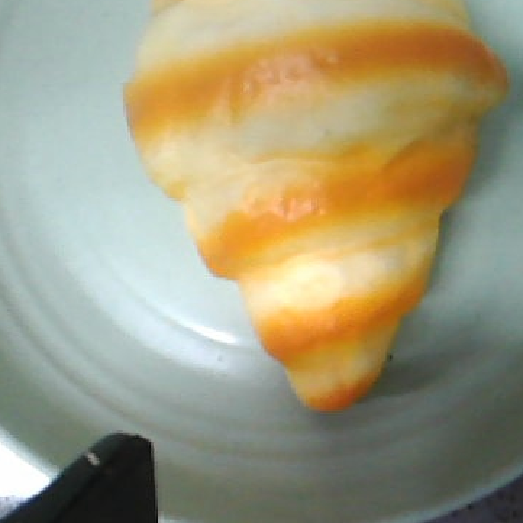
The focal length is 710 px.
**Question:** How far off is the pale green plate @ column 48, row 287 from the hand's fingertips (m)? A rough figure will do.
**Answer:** 0.10 m

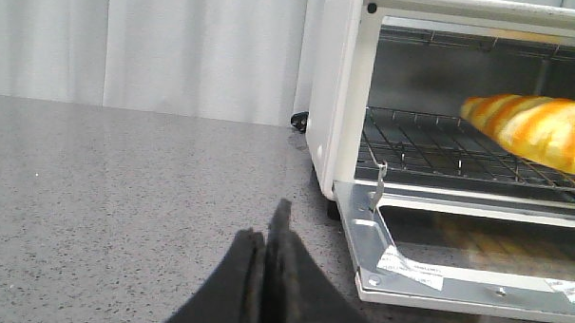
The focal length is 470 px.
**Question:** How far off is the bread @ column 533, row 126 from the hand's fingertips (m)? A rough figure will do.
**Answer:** 0.36 m

